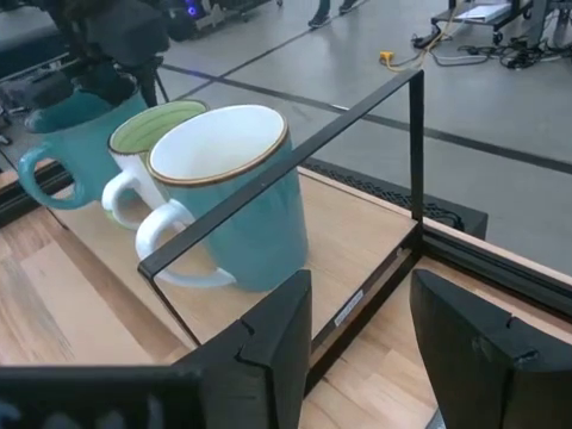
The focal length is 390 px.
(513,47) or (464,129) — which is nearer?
(464,129)

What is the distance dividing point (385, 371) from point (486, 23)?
3.197 meters

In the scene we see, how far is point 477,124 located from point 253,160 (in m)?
2.093

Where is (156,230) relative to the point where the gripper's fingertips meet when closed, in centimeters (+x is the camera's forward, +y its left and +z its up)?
(13.4, 9.9, 0.9)

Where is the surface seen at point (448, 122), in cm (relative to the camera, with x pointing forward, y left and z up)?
(206.7, -91.0, 51.6)

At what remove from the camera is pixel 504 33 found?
2756 millimetres

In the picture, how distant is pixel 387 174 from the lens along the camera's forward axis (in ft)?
5.975

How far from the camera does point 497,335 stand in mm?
62

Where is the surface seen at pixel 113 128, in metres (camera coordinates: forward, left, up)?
(0.389, 0.165, 0.083)

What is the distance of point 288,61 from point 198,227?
3374 mm

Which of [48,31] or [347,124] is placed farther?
[48,31]

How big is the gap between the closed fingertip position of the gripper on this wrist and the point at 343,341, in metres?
0.211

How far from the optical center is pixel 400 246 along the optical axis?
0.319 m

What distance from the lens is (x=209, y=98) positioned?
3047mm

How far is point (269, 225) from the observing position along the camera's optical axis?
10.46 inches

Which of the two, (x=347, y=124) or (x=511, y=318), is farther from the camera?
(x=347, y=124)

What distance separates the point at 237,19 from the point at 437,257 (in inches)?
193.96

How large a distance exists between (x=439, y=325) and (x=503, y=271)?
27.2 cm

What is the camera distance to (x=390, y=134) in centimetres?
209.1

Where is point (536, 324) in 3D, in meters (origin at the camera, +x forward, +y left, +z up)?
(0.279, -0.195, -0.086)

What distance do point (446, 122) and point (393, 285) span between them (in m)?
2.000

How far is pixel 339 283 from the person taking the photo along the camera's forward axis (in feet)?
0.974

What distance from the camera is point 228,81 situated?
321.5 cm

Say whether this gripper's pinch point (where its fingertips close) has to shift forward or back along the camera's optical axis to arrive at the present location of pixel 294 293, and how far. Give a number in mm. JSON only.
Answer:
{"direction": "back", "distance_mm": 20}

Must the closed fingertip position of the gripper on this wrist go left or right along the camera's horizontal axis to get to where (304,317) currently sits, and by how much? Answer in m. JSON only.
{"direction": "left", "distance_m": 0.018}

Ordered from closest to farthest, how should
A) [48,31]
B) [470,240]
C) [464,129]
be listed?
[470,240] → [48,31] → [464,129]

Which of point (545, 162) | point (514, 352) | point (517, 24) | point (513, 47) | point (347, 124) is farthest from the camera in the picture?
point (517, 24)
